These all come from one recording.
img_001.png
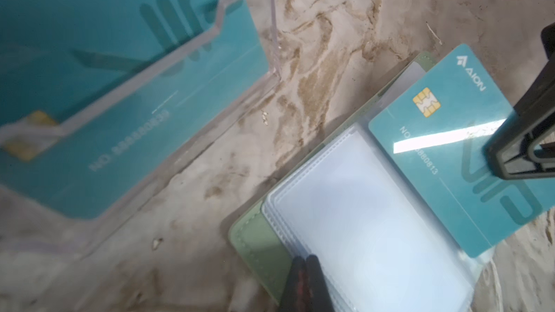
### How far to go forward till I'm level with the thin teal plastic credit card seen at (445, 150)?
1.3 inches

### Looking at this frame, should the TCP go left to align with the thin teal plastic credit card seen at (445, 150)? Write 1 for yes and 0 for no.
0

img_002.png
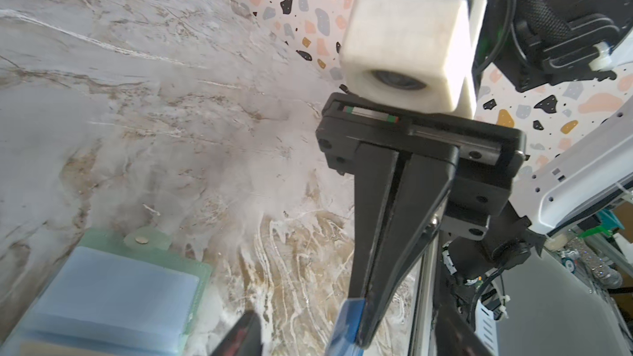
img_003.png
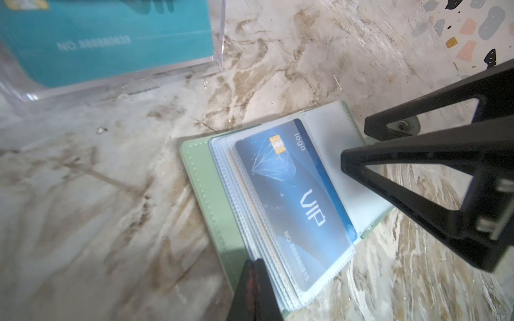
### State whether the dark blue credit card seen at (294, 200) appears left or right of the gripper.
Right

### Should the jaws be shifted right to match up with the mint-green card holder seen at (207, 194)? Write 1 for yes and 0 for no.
0

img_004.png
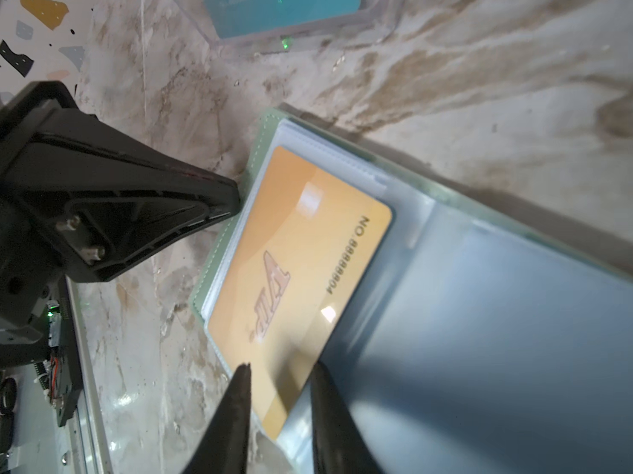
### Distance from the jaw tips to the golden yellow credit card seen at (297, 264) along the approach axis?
0.7 inches

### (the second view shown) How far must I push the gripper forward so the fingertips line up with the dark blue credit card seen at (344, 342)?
0.6 inches

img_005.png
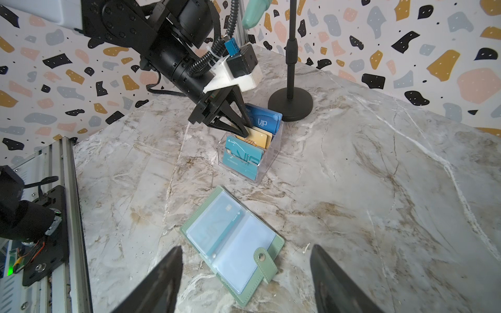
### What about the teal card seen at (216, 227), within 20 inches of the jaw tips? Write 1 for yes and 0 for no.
1

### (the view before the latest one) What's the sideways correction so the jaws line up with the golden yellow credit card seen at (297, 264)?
Right by 0.3 inches

